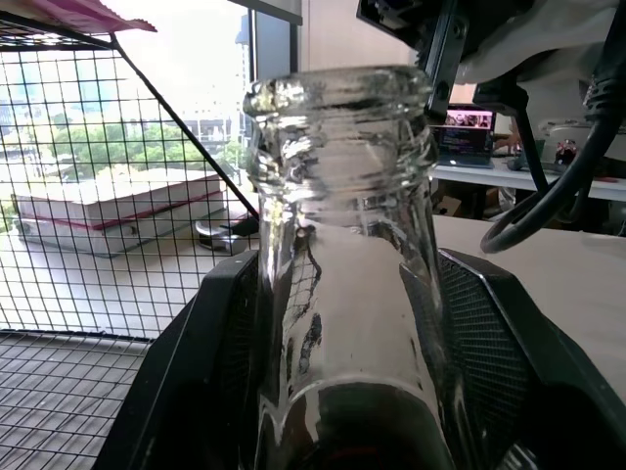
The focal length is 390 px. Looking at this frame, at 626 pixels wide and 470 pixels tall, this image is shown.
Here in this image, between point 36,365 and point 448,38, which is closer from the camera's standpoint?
point 448,38

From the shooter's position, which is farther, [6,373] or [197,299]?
[6,373]

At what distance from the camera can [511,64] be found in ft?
0.472

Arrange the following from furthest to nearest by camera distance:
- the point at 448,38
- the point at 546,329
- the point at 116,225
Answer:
the point at 116,225 > the point at 448,38 > the point at 546,329

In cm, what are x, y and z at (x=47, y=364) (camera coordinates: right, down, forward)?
(-17.8, 8.6, 25.5)

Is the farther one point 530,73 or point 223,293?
point 530,73

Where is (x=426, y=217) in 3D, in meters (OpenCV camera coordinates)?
(0.022, -0.004, 0.077)

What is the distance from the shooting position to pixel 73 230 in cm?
45.1

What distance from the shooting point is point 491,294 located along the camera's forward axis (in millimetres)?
69

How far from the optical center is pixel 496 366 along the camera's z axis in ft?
0.207

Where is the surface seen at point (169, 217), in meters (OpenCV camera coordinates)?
(-0.189, -0.024, 0.506)

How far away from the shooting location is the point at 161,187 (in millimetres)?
494

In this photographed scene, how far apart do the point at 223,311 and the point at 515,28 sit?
0.135 meters

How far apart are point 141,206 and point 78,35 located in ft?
0.941

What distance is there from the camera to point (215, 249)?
1.511 ft

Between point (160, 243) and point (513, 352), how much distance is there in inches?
18.14

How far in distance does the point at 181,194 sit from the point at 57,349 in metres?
0.294

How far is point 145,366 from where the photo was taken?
2.41 inches

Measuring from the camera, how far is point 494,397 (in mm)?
64

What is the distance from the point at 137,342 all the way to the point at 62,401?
0.062m

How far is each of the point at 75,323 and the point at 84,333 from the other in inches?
0.83

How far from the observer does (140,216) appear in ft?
1.511

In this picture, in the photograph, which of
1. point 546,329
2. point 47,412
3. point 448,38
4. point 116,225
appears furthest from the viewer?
point 116,225
